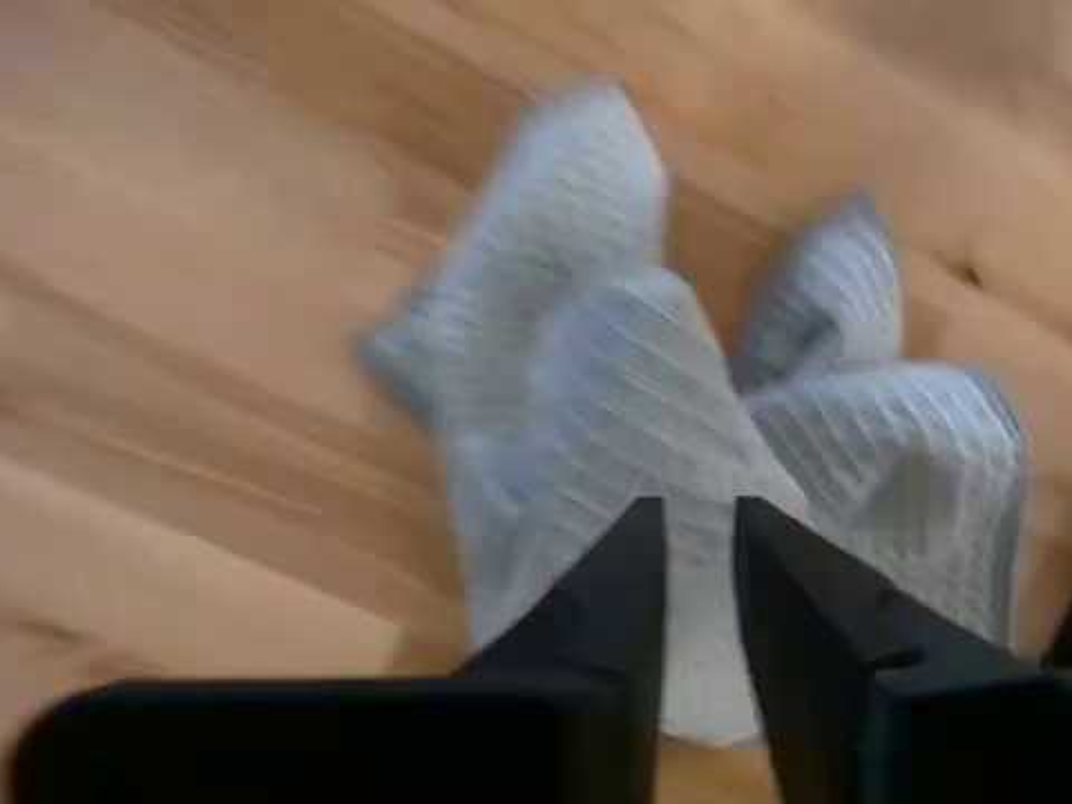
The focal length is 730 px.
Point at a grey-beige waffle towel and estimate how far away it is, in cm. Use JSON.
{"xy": [548, 356], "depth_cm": 17.1}
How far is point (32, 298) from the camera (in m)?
0.210
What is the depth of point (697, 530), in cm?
17.0
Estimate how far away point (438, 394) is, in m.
0.194
